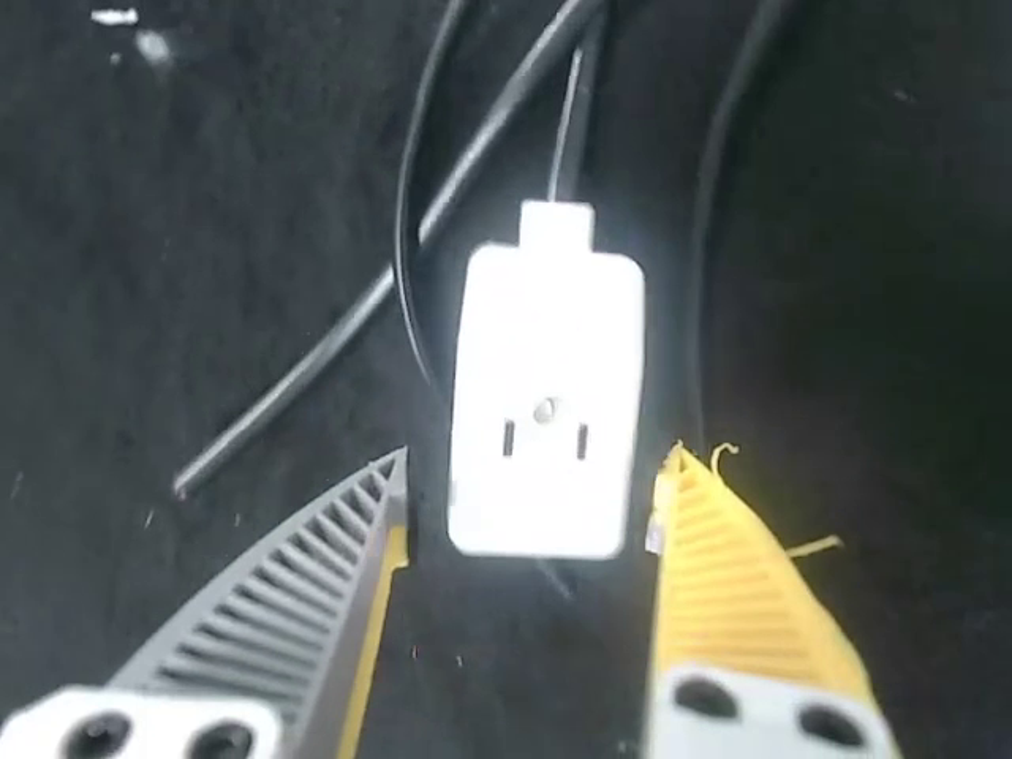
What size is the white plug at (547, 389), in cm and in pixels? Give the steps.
True span ~ 5.5 cm
Edges: (537, 555), (559, 204)
Span in pixels = sqrt((559 - 537)**2 + (555 - 204)**2) = 352 px
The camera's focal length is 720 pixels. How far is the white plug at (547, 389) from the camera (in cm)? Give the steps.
Distance from the camera = focal length * true span / span in pixels = 720 * 5.5 / 352 = 11.2 cm
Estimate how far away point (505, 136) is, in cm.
11.6
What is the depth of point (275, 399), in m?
0.14
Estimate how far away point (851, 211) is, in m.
0.11
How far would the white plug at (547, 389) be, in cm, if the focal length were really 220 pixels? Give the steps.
Distance from the camera = focal length * true span / span in pixels = 220 * 5.5 / 352 = 3.4 cm
